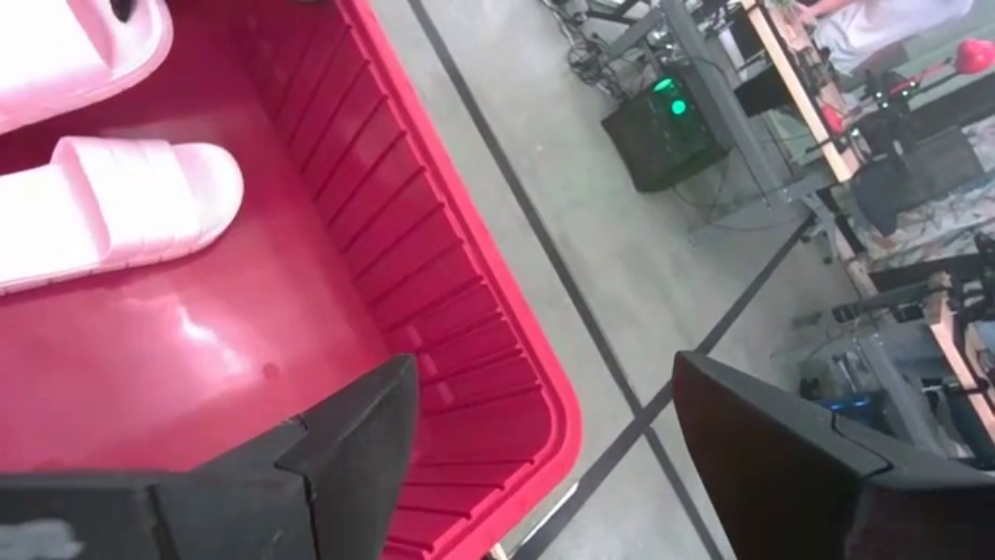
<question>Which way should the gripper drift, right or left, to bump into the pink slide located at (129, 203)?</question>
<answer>Left.</answer>
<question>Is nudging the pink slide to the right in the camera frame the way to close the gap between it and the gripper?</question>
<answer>Yes.</answer>
